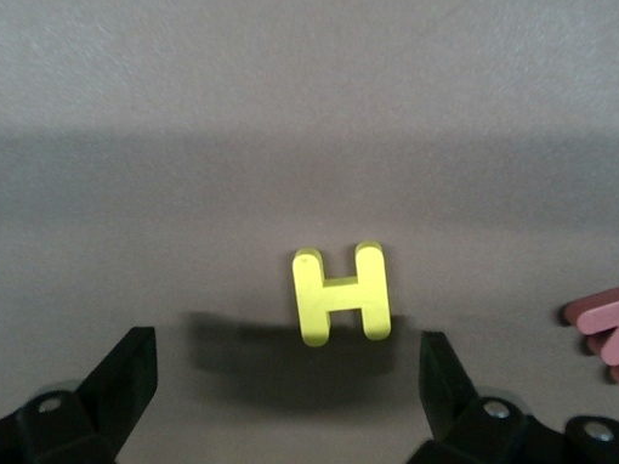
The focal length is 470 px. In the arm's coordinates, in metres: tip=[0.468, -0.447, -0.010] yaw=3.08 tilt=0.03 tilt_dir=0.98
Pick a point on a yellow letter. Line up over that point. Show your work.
Yellow letter: pixel (321, 296)
Where the gripper would land: (288, 355)
Offset right in the picture ≈ 0.011 m
Offset up in the picture ≈ 0.025 m
Picture right, in the arm's axes = (cos(yaw), sin(yaw)) = (cos(3.08), sin(3.08)) = (-0.998, 0.062)
Picture up, in the arm's axes = (-sin(yaw), cos(yaw)) = (-0.062, -0.998)
Move = offset right * picture right + offset up * picture up = 0.011 * (-0.998, 0.062) + 0.025 * (-0.062, -0.998) = (-0.013, -0.024) m
New position = tip + move = (0.468, -0.447) + (-0.013, -0.024) = (0.455, -0.471) m
Length of the move = sqrt((-0.013)^2 + (-0.024)^2) = 0.027 m
Lined up before the move (within 0.02 m)? 0.027 >= 0.02, so no
